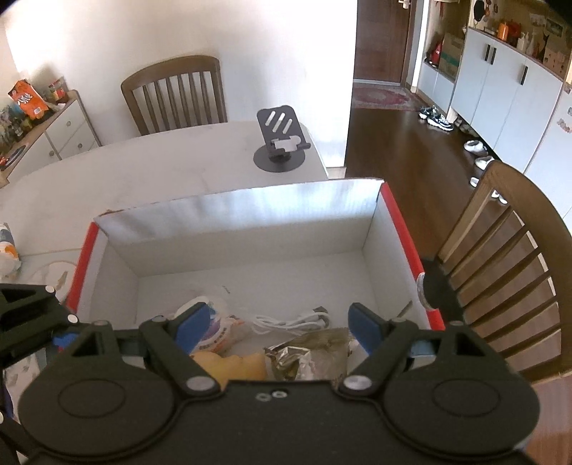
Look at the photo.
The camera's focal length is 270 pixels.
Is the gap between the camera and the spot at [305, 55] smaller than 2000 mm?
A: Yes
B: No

A: Yes

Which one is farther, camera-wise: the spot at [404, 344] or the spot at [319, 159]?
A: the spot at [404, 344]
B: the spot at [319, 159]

B: the spot at [319, 159]

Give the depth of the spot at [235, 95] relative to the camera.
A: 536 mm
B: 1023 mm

B: 1023 mm

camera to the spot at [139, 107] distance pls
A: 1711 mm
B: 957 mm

B: 957 mm

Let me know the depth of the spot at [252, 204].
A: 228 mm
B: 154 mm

A: 228 mm

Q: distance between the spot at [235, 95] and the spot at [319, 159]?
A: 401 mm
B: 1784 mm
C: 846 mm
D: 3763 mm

C: 846 mm

